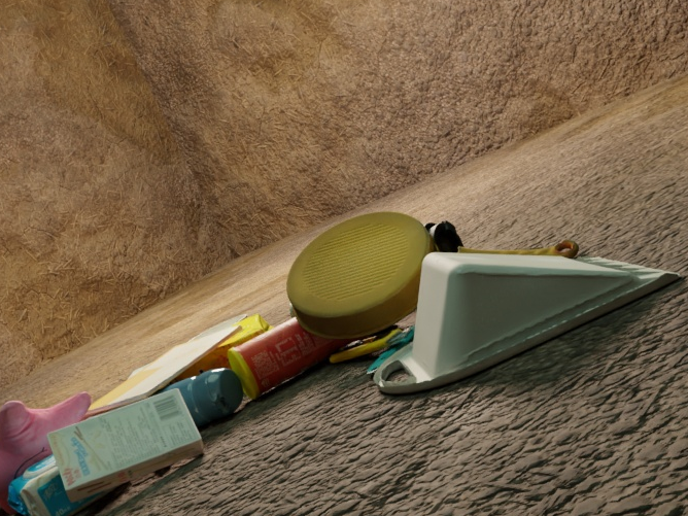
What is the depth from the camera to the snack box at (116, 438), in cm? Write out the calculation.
Opposite edges: (56, 468), (192, 418)
Real size across the line of sight ≈ 16.2 cm
Apparent size = √((192 - 56)² + (468 - 418)²) = 145 px
Focal length ≈ 950 px
Depth = focal length · real size / apparent size = 950 · 16.2 / 145 = 106.1 cm
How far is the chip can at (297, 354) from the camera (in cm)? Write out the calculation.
Opposite edges: (246, 396), (349, 339)
Real size across the line of sight ≈ 15.1 cm
Apparent size = √((349 - 246)² + (396 - 339)²) = 118 px
Depth = focal length · real size / apparent size = 950 · 15.1 / 118 = 121.6 cm
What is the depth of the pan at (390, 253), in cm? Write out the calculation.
Opposite edges: (321, 336), (569, 242)
Real size across the line of sight ≈ 32.5 cm
Apparent size = √((569 - 321)² + (336 - 242)²) = 265 px
Depth = focal length · real size / apparent size = 950 · 32.5 / 265 = 116.5 cm
